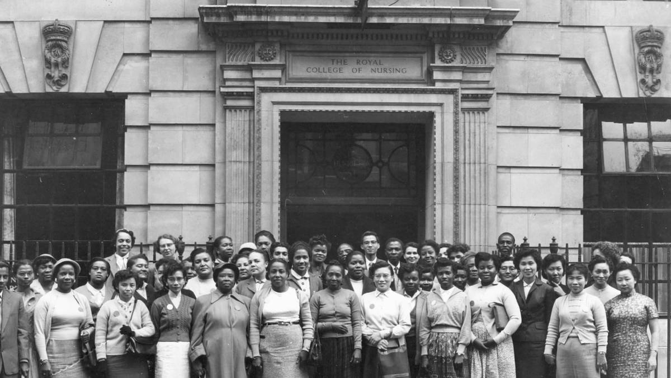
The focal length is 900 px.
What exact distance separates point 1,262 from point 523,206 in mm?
8876

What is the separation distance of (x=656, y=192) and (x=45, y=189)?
11433 mm

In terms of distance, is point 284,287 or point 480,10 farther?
point 480,10

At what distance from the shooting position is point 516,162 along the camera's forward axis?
1570 centimetres

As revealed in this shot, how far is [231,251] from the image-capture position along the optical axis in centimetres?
1239

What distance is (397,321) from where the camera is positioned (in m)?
10.6

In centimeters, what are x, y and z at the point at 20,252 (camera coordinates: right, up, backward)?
(-575, -116, -1636)

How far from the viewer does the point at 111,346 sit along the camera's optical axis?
10.3 metres

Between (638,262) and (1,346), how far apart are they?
943cm

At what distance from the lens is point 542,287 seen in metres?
11.1

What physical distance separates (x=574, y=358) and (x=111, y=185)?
9.42m

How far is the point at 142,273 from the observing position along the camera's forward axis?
11352mm

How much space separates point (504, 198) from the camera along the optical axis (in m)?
15.6

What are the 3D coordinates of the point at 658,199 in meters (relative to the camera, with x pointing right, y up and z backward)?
(6.09, -0.19, -16.91)

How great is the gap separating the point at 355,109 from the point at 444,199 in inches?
86.0

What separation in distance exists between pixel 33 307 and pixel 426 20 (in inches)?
321

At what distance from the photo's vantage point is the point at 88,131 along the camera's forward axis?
16688 millimetres

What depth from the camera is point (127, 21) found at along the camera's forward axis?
16.0m

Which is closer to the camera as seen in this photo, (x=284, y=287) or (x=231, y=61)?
(x=284, y=287)

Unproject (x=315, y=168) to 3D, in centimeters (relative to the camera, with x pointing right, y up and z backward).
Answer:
(-38, 38, -1664)

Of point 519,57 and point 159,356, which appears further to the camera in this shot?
point 519,57
